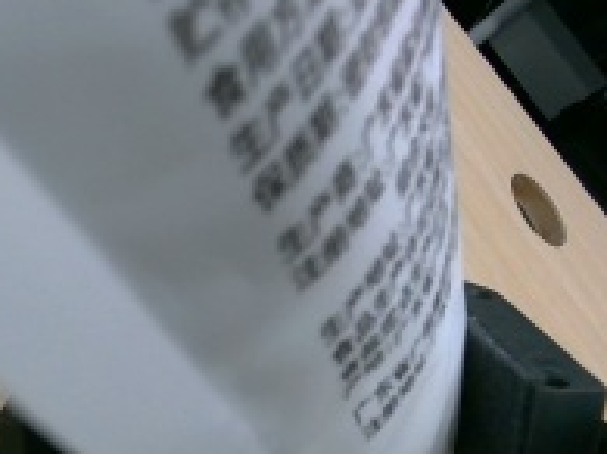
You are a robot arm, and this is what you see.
how far is the spot at pixel [14, 449] from the spot at pixel [592, 29] in real life

156 centimeters

Work out how far the spot at pixel [540, 63] is from the camera's viewpoint.

160 centimeters

Is the gap between the camera and the spot at pixel [564, 256] smaller than 30 centimeters? (yes/no)

No

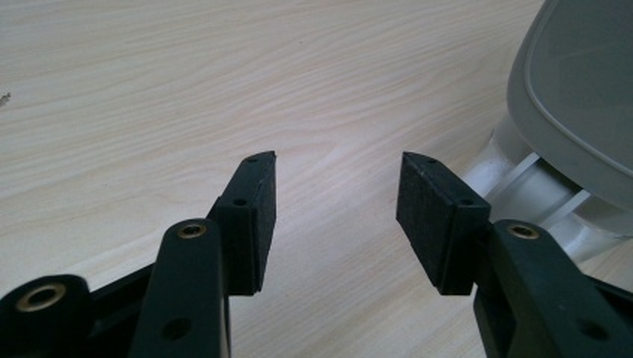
how far is the grey lid located at [582, 90] from the spot at pixel [482, 167] in real life

7 centimeters

Work out how far the grey lid located at [582, 90] is from the camera's viewpoint.

10 centimeters

Is the gap between the camera and the spot at pixel [54, 208] smaller than 9 centimeters? (yes/no)

No

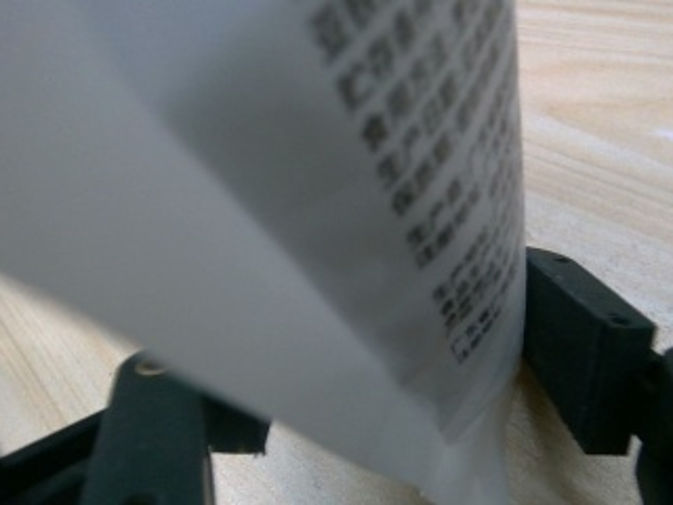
how far is the spot at pixel [80, 398] from the spot at pixel [499, 436] in real life

12 centimeters

Work out how far the spot at pixel [299, 453] is from the camera's viewpoint.

11 centimeters

Is the gap between the camera and the spot at pixel [499, 436] smaller than 15 centimeters? (yes/no)

Yes

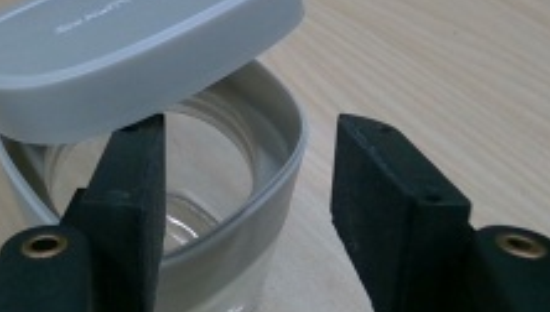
how far is the spot at pixel [315, 28] from the spot at pixel [479, 132] in real life

11 centimeters

Work out how far the spot at pixel [201, 110] is from the camera's viewpoint.

17 centimeters

Is the gap between the camera and the spot at pixel [315, 28] smaller than 50 centimeters? (yes/no)

Yes

